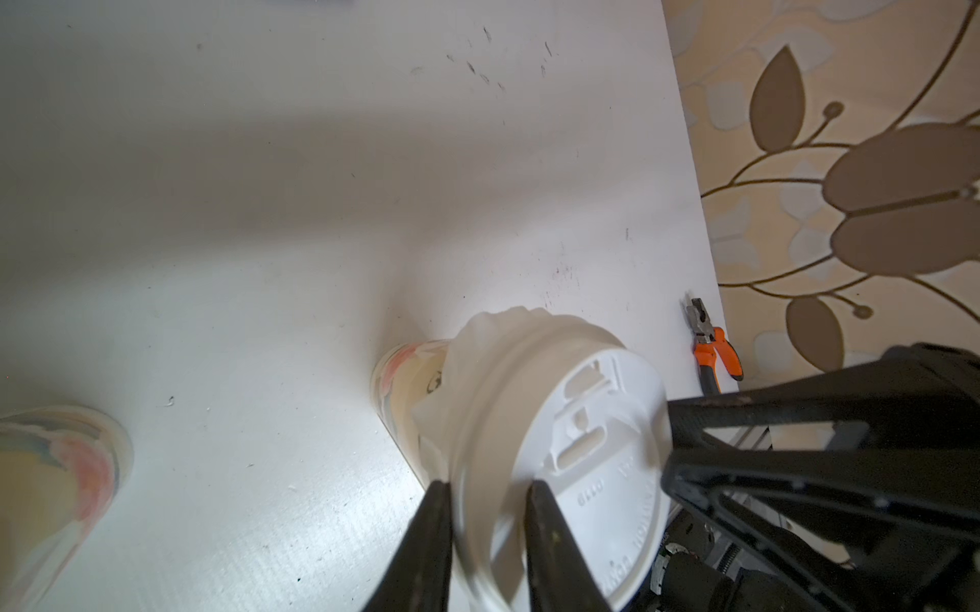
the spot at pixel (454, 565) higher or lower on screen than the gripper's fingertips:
lower
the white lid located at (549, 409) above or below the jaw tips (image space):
above
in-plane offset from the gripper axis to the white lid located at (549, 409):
right by 0.016 metres / up by 0.023 metres
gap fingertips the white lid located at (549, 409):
0.030 metres
